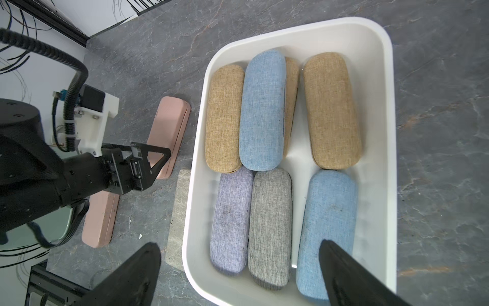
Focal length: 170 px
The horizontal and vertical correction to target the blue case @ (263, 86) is 3.0 cm right and 5.9 cm up.
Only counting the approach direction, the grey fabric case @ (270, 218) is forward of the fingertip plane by 11.3 cm.
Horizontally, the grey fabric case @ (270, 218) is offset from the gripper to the right.
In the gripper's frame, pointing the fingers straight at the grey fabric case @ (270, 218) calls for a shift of 4.2 cm right and 9.5 cm down.
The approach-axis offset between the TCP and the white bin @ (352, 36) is 19.9 cm.
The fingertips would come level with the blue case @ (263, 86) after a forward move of 17.9 cm.
